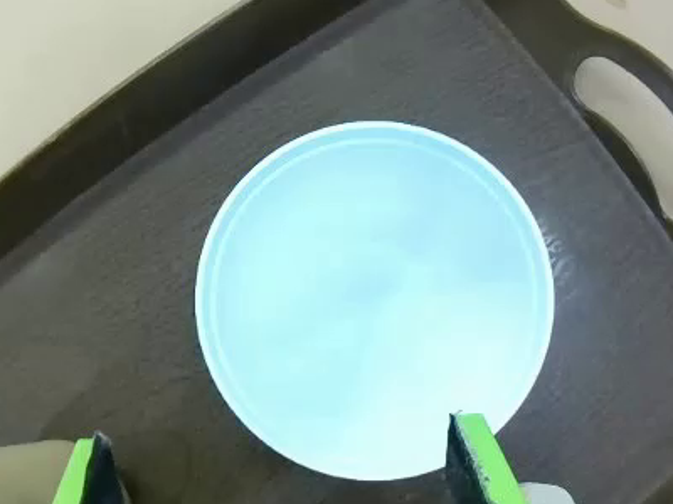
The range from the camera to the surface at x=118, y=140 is 24.6 cm.
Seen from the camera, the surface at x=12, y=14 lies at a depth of 27.7 cm.
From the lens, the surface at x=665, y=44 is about 25.9 cm away.
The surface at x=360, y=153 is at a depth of 19.7 cm.
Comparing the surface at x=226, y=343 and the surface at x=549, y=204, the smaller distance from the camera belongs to the surface at x=226, y=343.
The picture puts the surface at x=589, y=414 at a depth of 22.9 cm.
